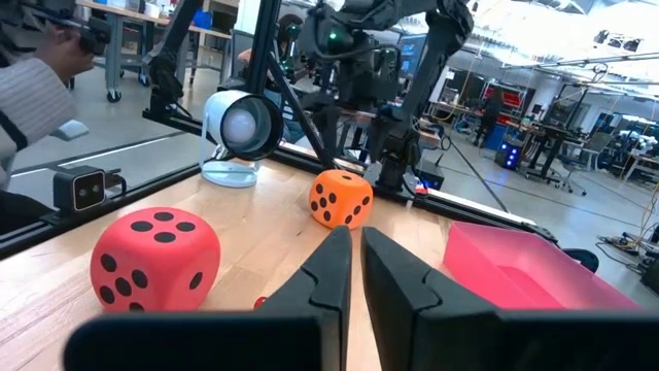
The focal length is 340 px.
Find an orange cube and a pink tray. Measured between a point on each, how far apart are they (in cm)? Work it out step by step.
Orange cube: pixel (340, 192), depth ≈ 51.4 cm
Pink tray: pixel (554, 279), depth ≈ 53.9 cm
Offset across the image ≈ 37.8 cm
Depth offset = 53.9 - 51.4 = 2.5 cm
Distance = √(offset across the image² + depth offset²) = √(37.8² + 2.5²) = 37.9 cm
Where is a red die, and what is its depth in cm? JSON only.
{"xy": [157, 250], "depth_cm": 26.9}
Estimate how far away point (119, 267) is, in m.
0.271
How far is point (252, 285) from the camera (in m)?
0.377
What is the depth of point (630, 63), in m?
4.397
